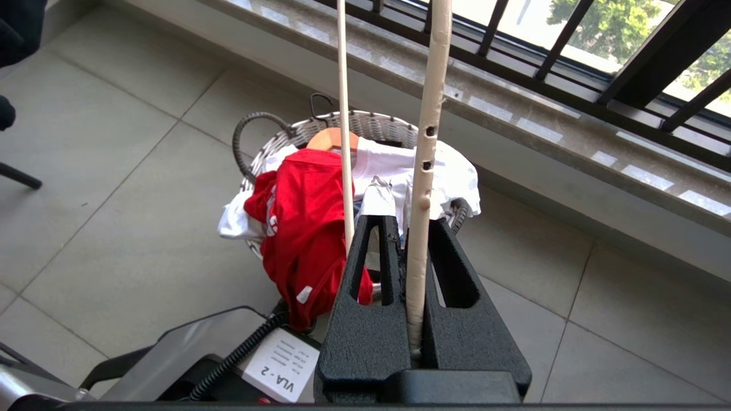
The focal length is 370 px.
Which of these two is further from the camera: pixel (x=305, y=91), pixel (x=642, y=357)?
Pixel (x=305, y=91).
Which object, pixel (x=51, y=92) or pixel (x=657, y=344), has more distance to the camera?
Pixel (x=51, y=92).
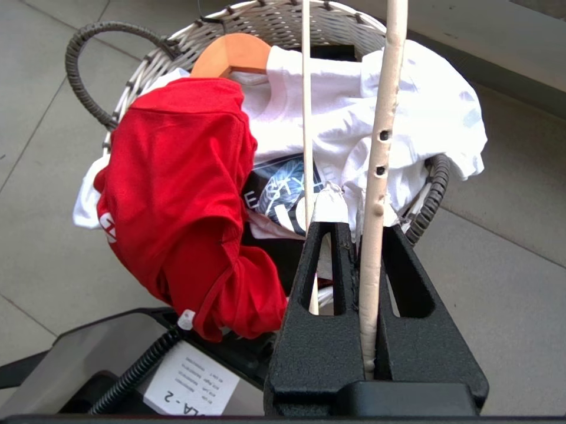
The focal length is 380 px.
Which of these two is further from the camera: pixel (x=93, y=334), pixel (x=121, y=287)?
Pixel (x=121, y=287).
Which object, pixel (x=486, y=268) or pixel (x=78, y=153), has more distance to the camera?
Pixel (x=78, y=153).
